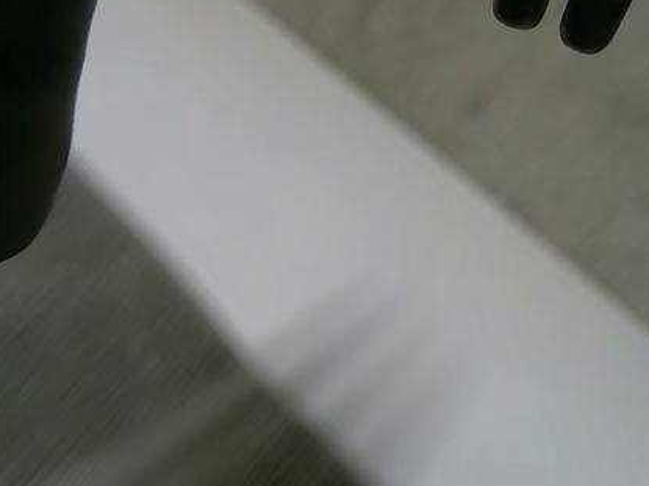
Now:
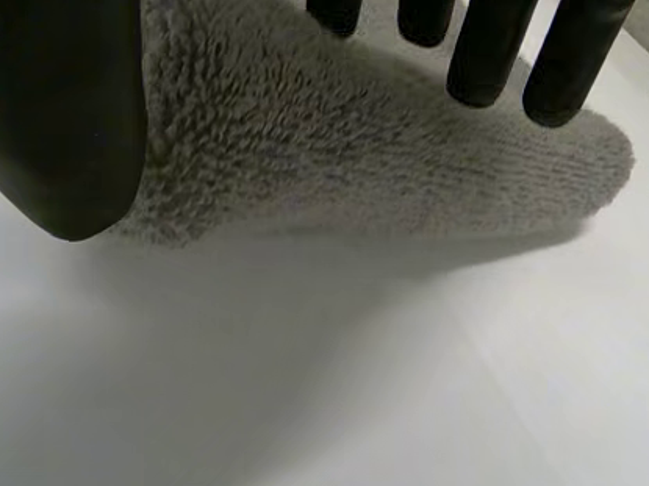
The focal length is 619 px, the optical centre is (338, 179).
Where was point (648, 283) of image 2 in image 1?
[212, 246]
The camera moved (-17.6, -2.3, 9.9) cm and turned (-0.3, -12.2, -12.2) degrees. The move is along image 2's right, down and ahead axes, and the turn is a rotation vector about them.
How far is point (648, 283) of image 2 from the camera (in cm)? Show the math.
In image 1: (212, 246)
Lens distortion: small
With the camera's turn undone = (212, 246) rotated by (0.3, 12.2, 12.2) degrees = (334, 228)
Disparity in x = 334 - 648 = -314 px
Pixels from centre = 334 - 338 = -4 px
Depth = (focal length · move right - pixels from centre · move ahead) / disparity = (619 · (-17.6) - (-4) · 9.9) / (-314) = (-10894.4 - (-39.6)) / (-314) = -10854.8 / (-314) = 34.6 cm
